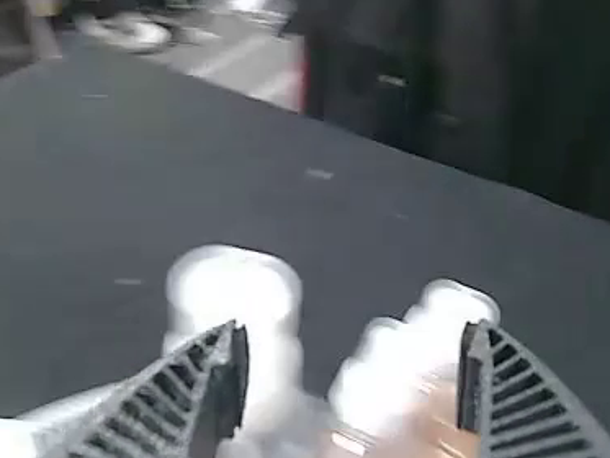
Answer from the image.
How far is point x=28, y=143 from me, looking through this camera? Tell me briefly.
The depth is 59.0 centimeters.

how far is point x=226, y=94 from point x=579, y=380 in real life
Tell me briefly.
Just about 36.2 centimeters.

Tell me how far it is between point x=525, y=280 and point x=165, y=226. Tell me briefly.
Just about 23.9 centimeters.

